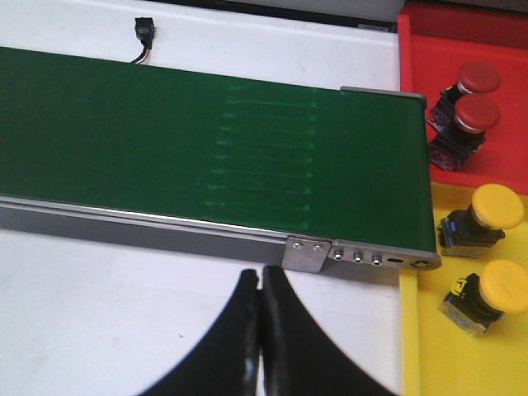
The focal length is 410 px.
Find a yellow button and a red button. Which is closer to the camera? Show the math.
Yellow button: pixel (503, 284), depth ≈ 28.1 cm
Red button: pixel (479, 77), depth ≈ 37.5 cm
Compare the depths: 28.1 < 37.5
Answer: yellow button
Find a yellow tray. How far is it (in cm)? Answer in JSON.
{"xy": [448, 362], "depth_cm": 32.5}
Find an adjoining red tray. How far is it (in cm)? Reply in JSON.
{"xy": [442, 37], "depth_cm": 51.4}
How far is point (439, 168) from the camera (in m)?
0.412
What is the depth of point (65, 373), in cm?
31.5
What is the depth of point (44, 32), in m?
0.505
